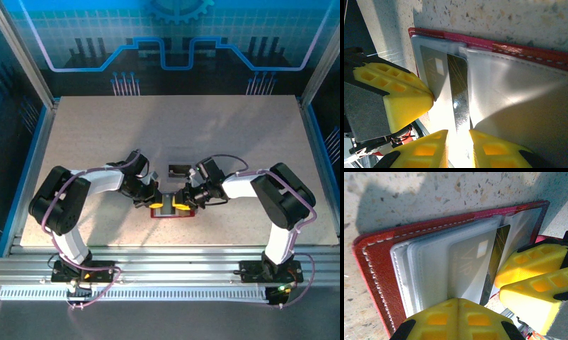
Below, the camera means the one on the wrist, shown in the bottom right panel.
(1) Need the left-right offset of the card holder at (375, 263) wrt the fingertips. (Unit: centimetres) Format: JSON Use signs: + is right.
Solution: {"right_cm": -3.3}
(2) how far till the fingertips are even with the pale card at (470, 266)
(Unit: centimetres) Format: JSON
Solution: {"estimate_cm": 0.9}
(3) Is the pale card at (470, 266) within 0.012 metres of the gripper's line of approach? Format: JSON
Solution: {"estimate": false}
